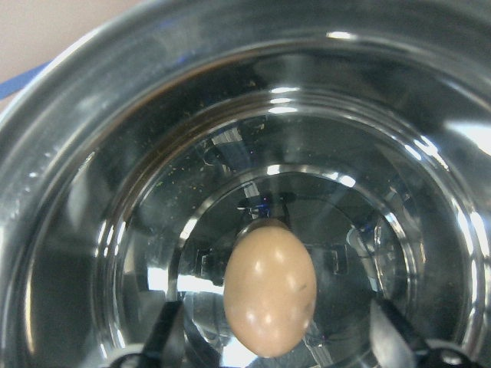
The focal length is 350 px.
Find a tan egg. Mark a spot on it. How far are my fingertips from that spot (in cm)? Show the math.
Where the fingertips would meet: pixel (275, 312), depth ≈ 16.0 cm
Tan egg: pixel (270, 291), depth ≈ 14.6 cm
Forward = object depth − fingertip depth = 14.6 − 16.0 = -1.4 cm
Right of the fingertips ≈ -0.3 cm
Down from the fingertips ≈ -1.4 cm
Total distance = √(forward² + right² + down²) = √((-1.4)² + (-0.3)² + (-1.4)²) = 2.0 cm
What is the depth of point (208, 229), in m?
0.195
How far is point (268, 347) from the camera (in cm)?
14.6
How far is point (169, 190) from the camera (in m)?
0.184
